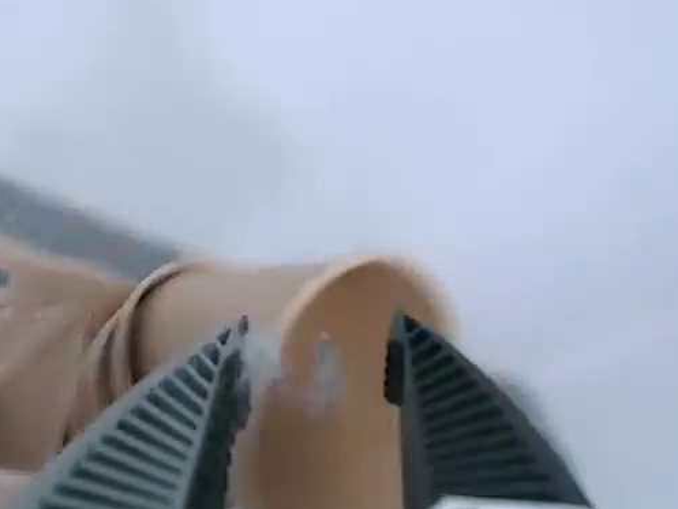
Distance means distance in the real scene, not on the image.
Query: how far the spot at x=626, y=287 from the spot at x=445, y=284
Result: Somewhere around 18.4 centimetres.
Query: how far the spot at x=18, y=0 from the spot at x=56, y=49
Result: Somewhere around 3.1 centimetres.
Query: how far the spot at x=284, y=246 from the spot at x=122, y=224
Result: Somewhere around 12.6 centimetres.
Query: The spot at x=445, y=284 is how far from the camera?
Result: Approximately 56.5 centimetres.
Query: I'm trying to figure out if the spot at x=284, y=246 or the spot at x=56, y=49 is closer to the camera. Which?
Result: I'd say the spot at x=56, y=49.
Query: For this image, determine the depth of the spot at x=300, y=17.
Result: It's 32.9 centimetres away.
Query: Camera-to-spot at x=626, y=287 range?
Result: Maybe 61.1 centimetres.
